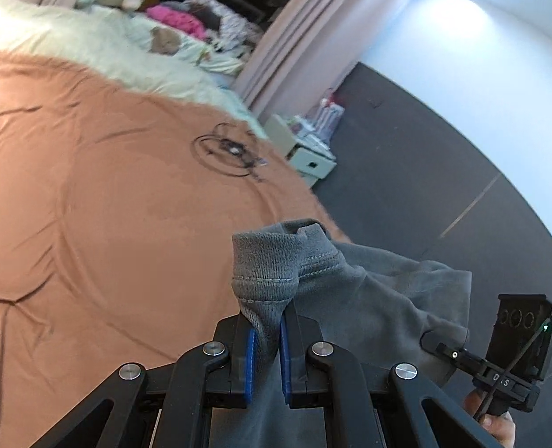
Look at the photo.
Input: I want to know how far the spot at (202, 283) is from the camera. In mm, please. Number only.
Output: 443
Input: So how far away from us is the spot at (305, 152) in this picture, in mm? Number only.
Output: 1604
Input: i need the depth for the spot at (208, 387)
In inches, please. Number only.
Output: 2.5
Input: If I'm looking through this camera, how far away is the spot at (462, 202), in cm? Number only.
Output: 124.9
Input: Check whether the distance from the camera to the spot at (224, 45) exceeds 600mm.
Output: Yes.
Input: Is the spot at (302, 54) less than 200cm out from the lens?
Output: Yes.
